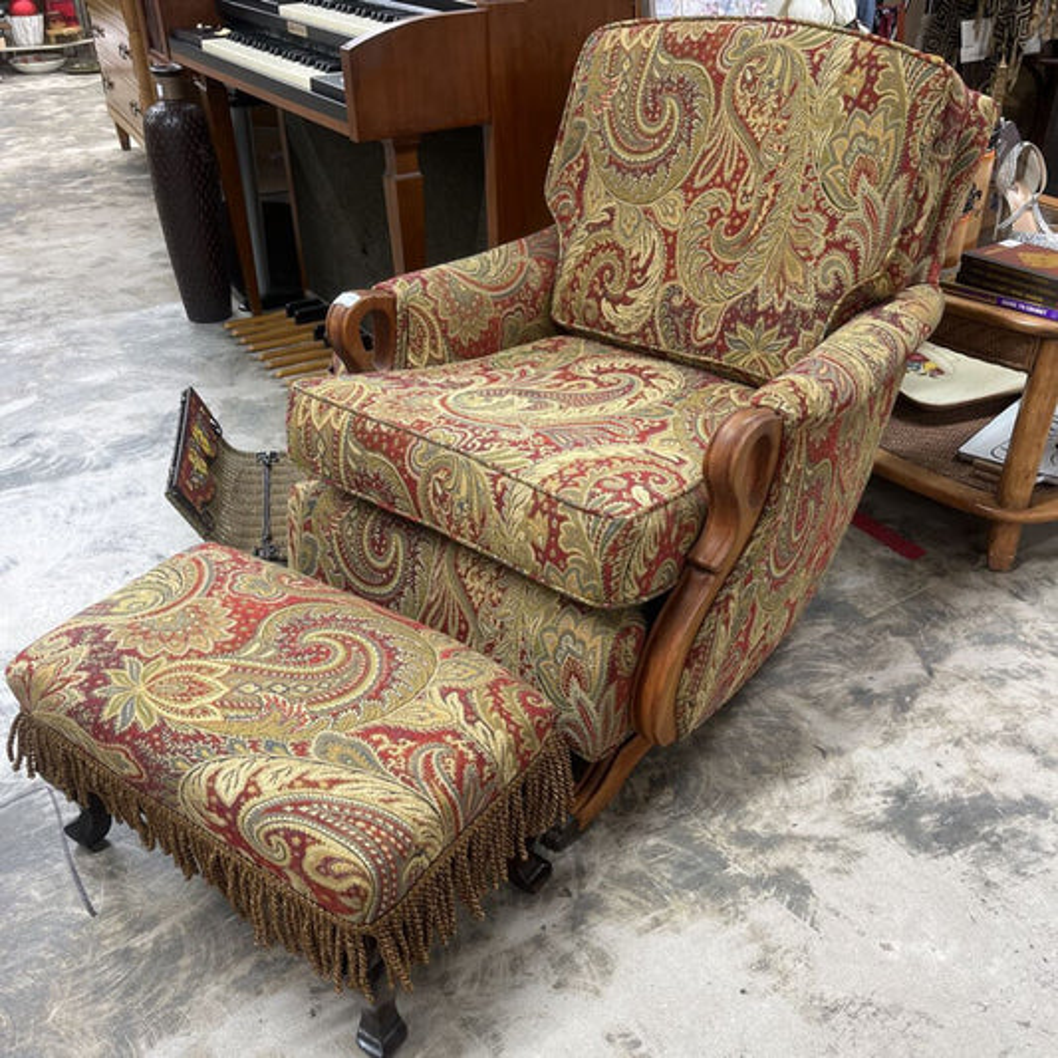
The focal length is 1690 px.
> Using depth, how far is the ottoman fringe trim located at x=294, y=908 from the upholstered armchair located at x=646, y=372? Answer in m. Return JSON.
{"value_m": 0.93}
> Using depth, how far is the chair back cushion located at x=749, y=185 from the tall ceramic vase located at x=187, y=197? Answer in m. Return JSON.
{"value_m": 1.62}
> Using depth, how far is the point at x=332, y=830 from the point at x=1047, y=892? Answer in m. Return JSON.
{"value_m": 0.89}
